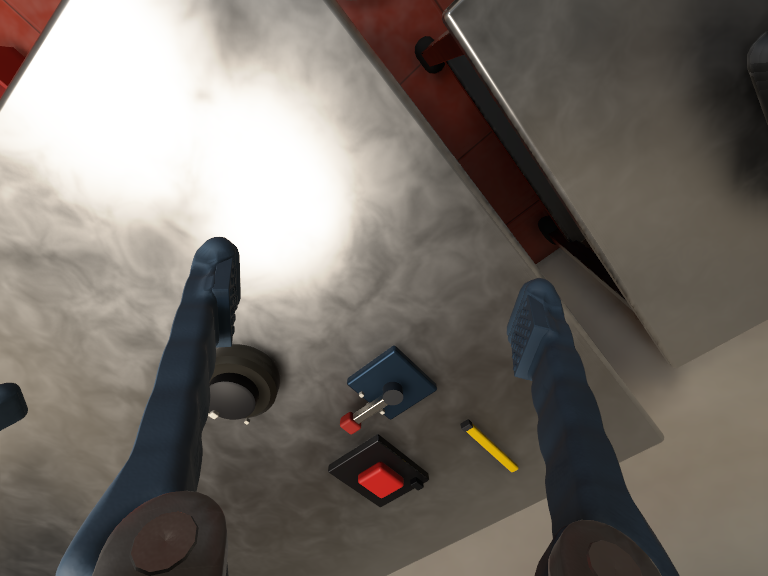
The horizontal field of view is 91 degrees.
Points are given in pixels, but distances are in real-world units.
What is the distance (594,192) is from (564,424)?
23.89 inches

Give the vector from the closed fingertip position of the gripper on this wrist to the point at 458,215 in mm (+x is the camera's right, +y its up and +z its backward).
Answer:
(86, 83, -257)

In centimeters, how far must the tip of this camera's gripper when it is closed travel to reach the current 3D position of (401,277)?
29.3

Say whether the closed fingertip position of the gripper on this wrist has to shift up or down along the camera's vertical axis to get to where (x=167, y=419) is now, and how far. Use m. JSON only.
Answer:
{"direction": "down", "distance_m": 0.029}

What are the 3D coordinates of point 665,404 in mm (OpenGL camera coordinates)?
(600, -248, -811)

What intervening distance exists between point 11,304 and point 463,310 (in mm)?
569

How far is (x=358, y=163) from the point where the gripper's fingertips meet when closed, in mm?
265

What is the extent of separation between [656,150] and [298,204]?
0.544 meters

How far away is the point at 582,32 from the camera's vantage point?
50.5 cm

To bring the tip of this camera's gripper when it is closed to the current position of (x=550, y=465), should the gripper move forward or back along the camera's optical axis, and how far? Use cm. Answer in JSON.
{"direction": "back", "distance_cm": 7.1}

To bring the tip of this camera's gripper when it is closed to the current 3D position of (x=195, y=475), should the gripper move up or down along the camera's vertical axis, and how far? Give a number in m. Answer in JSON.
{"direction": "down", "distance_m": 0.043}

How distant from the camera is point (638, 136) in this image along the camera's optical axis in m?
0.568

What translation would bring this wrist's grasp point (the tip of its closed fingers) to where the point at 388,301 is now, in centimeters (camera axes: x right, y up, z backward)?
(0.7, -1.7, -30.8)

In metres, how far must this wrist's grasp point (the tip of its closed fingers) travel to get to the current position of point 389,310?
0.315

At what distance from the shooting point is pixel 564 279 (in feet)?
4.238

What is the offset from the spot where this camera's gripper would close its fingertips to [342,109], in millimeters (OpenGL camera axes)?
(-40, 178, -203)

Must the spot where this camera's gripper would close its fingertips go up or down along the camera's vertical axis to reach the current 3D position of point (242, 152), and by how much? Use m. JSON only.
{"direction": "up", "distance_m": 0.142}

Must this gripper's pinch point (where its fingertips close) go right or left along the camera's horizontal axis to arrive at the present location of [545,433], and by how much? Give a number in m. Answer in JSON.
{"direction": "right", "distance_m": 0.050}

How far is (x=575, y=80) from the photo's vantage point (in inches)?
20.93

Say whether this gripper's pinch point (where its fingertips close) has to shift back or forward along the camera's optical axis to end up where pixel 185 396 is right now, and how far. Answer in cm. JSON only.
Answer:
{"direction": "back", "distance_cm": 8.6}
